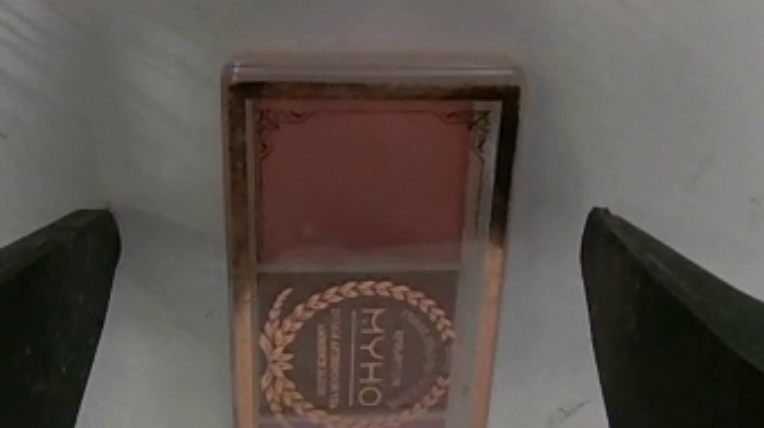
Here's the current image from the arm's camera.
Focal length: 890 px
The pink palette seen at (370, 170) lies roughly 0.5 inches from the fingertips.
